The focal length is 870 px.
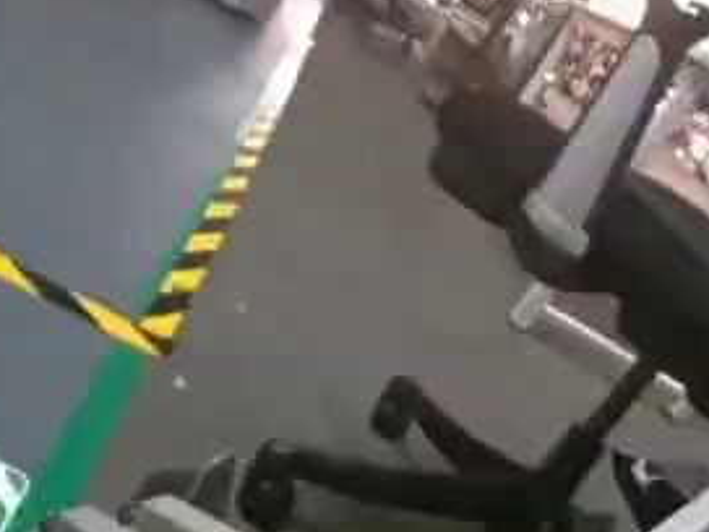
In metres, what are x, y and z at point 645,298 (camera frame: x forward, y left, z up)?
(0.755, -0.258, -0.029)

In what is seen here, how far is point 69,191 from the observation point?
4.966 ft

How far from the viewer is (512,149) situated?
2.655 feet

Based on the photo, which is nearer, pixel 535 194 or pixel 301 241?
pixel 535 194

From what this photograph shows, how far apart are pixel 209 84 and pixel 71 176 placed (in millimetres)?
1226

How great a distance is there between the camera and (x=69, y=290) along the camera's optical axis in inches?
49.02

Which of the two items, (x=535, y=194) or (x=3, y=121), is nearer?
(x=535, y=194)

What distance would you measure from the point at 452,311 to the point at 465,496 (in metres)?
1.102

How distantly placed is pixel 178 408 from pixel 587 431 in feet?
1.718

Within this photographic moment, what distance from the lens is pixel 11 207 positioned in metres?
1.358

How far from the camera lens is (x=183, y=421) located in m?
1.124

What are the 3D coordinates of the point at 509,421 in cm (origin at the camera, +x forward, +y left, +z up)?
(170.7, -31.0, -30.8)

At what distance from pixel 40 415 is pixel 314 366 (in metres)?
0.546

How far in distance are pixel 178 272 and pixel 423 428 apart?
498 millimetres

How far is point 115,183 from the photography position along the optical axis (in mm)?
1662

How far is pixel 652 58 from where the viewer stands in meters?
0.680

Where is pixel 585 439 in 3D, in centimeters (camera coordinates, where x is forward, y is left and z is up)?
(100.4, -27.2, -20.3)

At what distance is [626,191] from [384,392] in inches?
33.24

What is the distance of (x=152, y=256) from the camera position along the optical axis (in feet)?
4.852

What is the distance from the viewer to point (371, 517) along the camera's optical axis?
1.150 meters
